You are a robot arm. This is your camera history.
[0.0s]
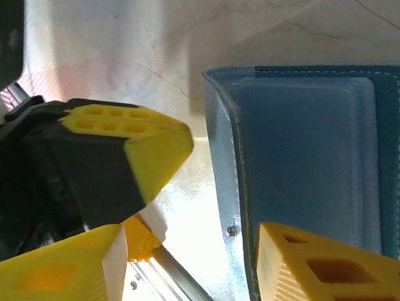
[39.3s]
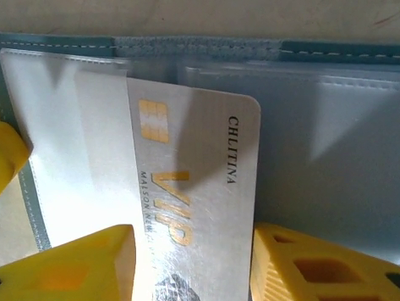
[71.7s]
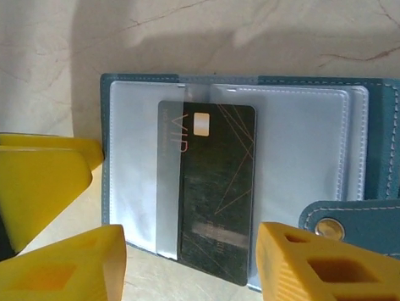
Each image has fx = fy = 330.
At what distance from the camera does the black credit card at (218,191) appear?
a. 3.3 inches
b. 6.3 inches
b.
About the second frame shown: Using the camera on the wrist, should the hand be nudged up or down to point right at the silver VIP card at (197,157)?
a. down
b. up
b.
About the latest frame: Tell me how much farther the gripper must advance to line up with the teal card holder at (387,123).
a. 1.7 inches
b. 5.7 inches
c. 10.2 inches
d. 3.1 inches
a.
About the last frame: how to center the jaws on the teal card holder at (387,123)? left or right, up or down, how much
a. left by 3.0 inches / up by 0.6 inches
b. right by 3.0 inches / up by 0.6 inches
b.
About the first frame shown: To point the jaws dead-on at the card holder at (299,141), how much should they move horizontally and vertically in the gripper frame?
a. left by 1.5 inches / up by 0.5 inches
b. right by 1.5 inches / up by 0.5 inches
b.
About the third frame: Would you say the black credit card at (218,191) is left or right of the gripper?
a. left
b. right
b.
